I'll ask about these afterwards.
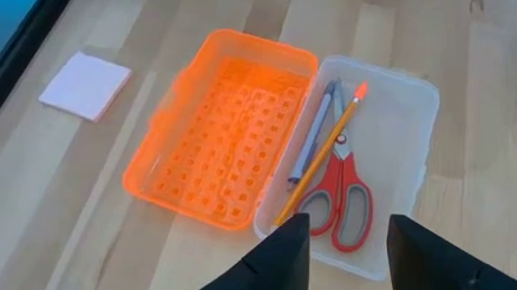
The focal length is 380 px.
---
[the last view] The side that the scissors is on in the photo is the right.
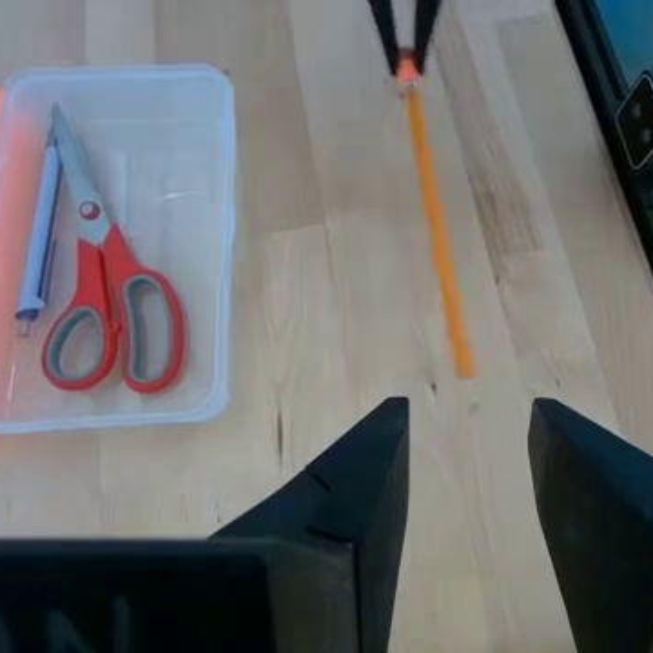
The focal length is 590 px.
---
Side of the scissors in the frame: left.
